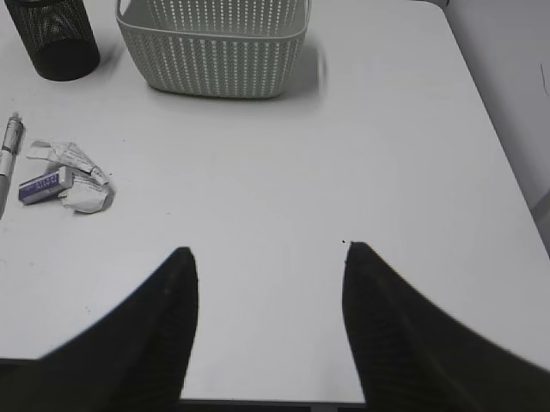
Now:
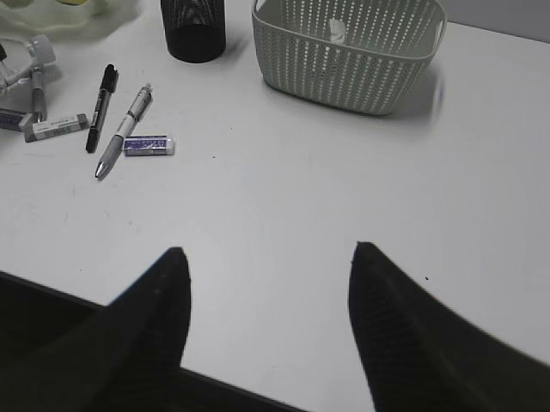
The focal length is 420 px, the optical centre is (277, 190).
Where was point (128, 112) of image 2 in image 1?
[3, 148]
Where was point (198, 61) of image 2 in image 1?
[73, 78]
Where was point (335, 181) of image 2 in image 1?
[242, 170]
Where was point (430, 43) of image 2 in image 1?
[301, 19]
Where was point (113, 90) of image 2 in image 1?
out of view
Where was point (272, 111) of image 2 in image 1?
[164, 114]
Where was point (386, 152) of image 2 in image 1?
[284, 131]
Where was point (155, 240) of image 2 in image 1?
[65, 276]
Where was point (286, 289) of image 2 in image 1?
[215, 288]
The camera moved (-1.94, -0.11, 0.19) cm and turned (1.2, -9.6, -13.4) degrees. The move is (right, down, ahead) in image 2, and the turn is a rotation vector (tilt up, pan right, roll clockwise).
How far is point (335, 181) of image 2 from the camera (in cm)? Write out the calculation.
Match in image 1: (242, 170)
Lens distortion: small
Corrected for the turn = (242, 170) rotated by (-1.2, 9.6, 13.4) degrees = (316, 179)
Parallax in x = 316 - 335 = -19 px
Pixels from centre = 316 - 277 = 39 px
Depth = (focal length · move right - pixels from centre · move ahead) / parallax = (420 · (-1.94) - 39 · 0.19) / (-19) = (-814.8 - 7.41) / (-19) = -822.21 / (-19) = 43.3 cm
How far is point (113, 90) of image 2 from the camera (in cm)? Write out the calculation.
Match in image 1: out of view, so can't triangulate
Depth by eye ≈ 49.3 cm
